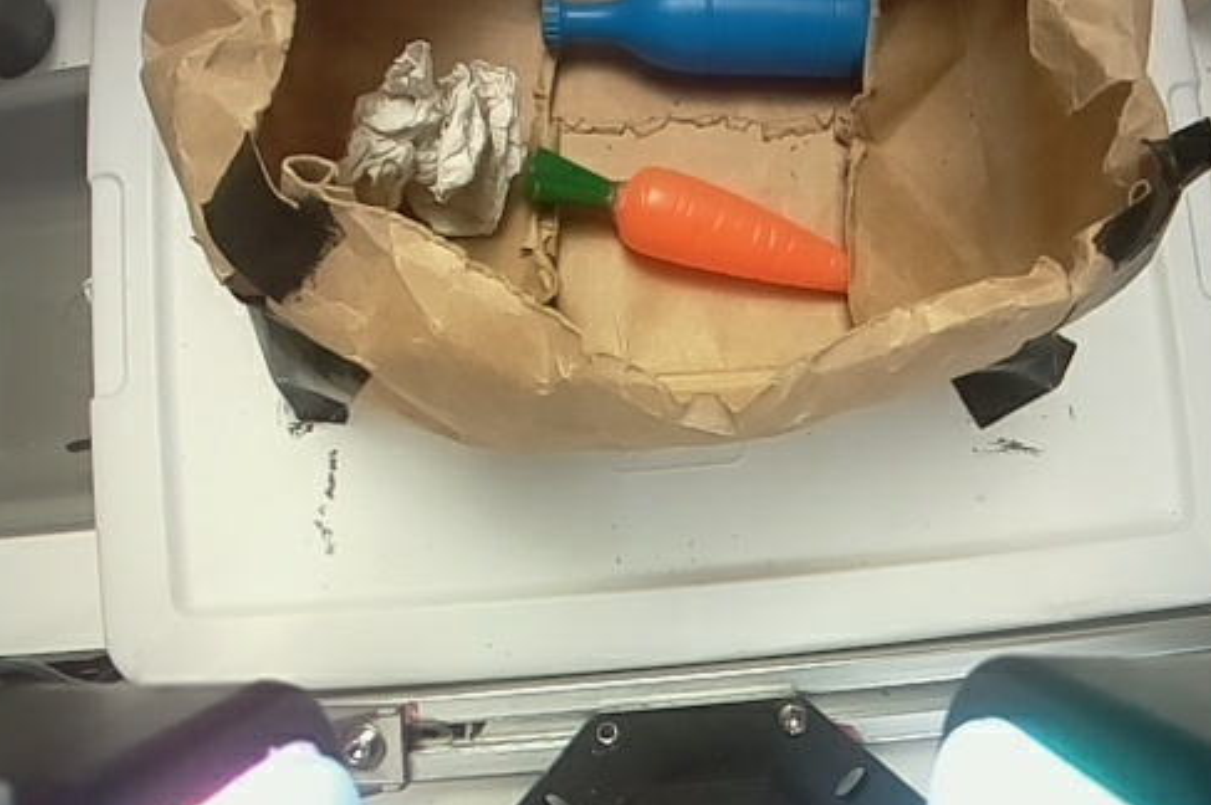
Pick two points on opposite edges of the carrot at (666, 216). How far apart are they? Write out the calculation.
Real size ≈ 11.0 cm
Opposite edges: (529, 171), (847, 277)
Size in the image = √((847 - 529)² + (277 - 171)²) = 335 px
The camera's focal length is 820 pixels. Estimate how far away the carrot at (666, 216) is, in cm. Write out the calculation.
Depth = focal length × real size / size in the image = 820 × 11.0 / 335 = 26.9 cm
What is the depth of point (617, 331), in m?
0.283
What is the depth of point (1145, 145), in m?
0.160
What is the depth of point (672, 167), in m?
0.288
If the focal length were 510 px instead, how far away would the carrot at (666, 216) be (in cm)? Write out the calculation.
Depth = focal length × real size / size in the image = 510 × 11.0 / 335 = 16.7 cm
